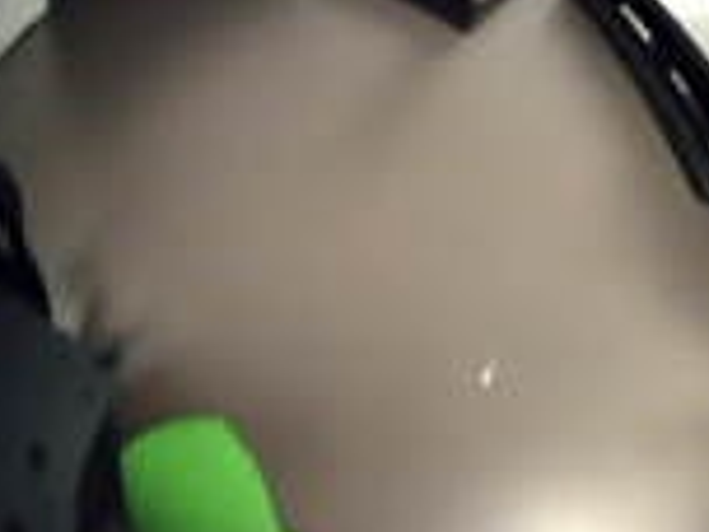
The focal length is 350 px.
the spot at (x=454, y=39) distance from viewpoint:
14 centimeters
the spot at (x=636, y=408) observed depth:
8 centimeters
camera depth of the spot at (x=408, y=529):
6 centimeters
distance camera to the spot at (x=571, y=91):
15 centimeters
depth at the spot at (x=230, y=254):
8 centimeters
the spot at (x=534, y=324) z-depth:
9 centimeters
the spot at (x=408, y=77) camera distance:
12 centimeters
